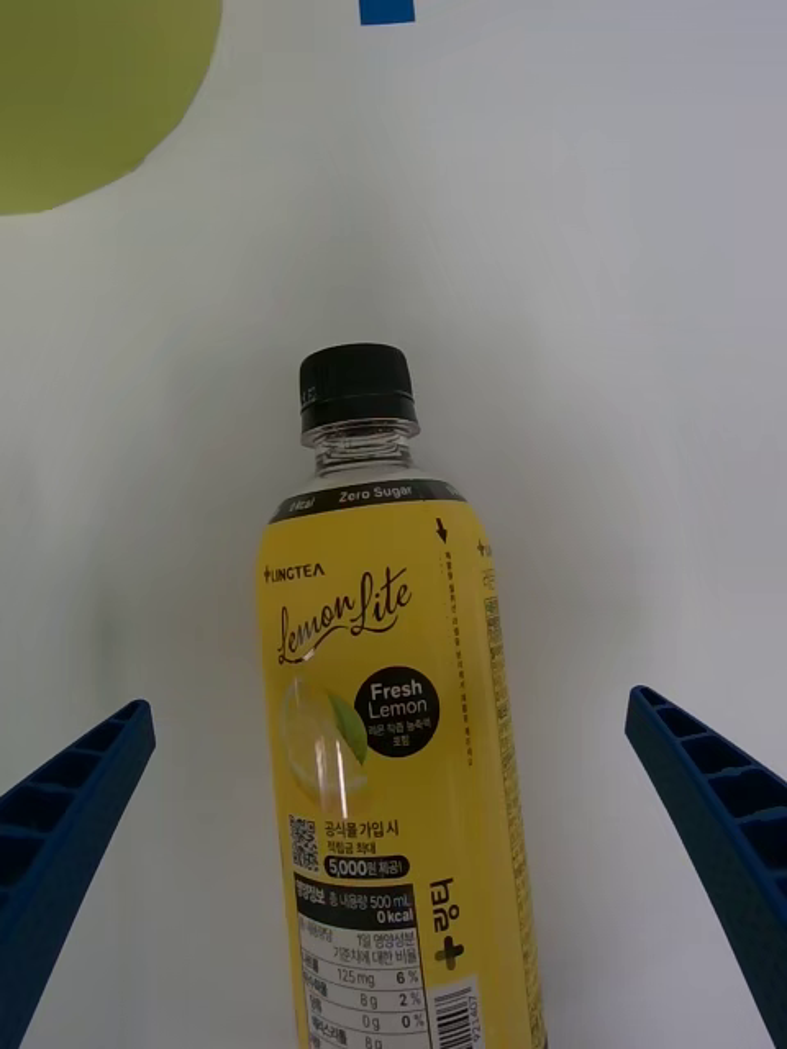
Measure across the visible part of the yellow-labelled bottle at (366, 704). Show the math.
Actual size ≈ 6.0 cm
Endpoints: (268, 714), (508, 690)
Apparent size = sqrt((508 - 268)^2 + (714 - 690)^2) = 241 px
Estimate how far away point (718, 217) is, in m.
0.218
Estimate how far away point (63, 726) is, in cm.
20.1
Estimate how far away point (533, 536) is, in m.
0.209
